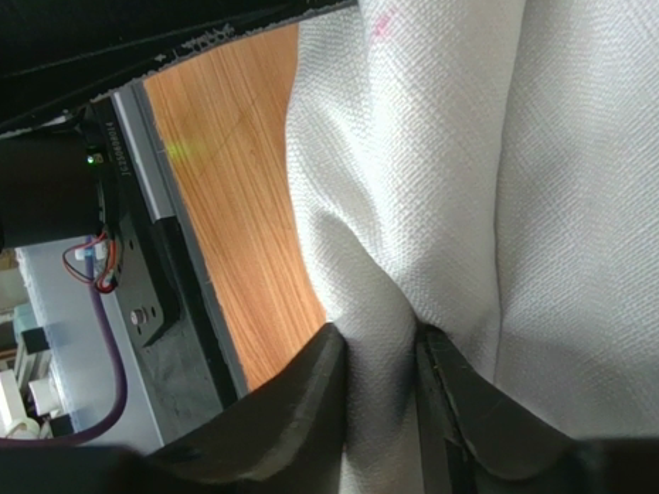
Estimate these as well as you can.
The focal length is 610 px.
The left/right displacement of the cloth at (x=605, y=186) relative to the tool tip is 4.2 centimeters to the right.
Along the camera's viewing axis, the cloth is 11.6 centimeters out.
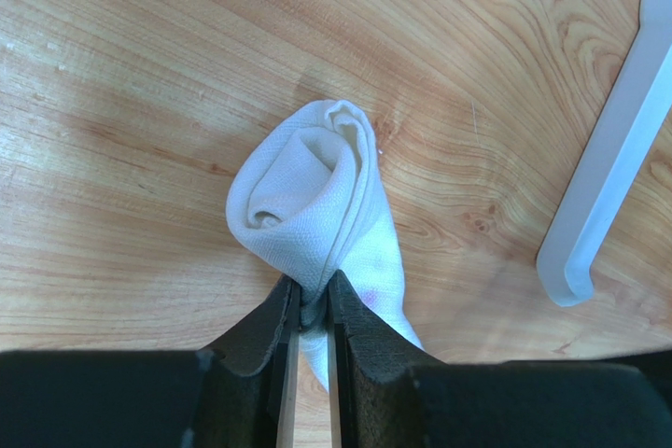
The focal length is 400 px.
The left/right displacement of the cloth at (x=309, y=218) relative to the tool tip is 0.1 centimeters to the left.
Along the camera's viewing axis, the white stand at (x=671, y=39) is 20.5 centimeters out.
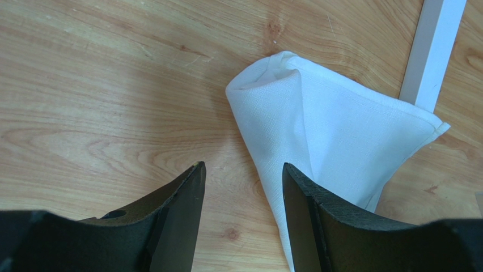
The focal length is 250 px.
The left/right displacement of the white napkin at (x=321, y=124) relative to the tool tip is 6.9 centimeters to the right.
Along the camera's viewing axis, the white napkin is 22.0 centimeters out.
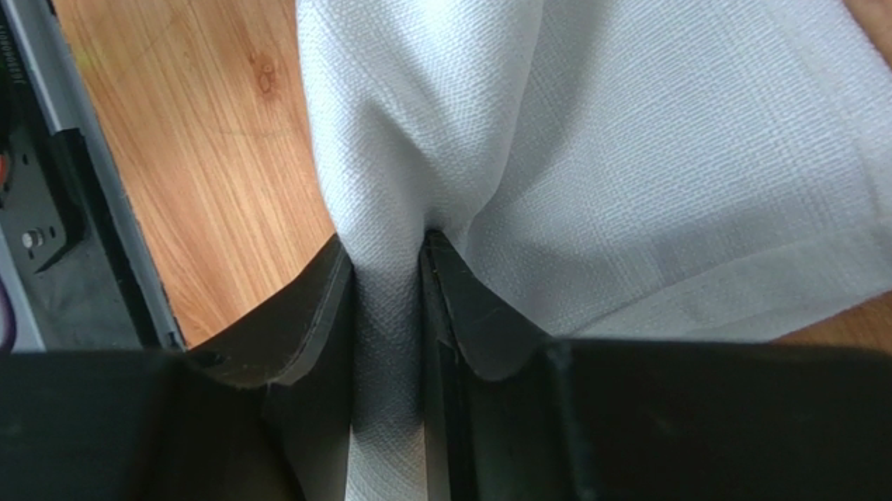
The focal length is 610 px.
The left/right displacement of the cloth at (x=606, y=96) relative to the tool tip is 4.3 centimeters to the right.
Along the camera's viewing axis, the cloth is 11.8 centimeters out.
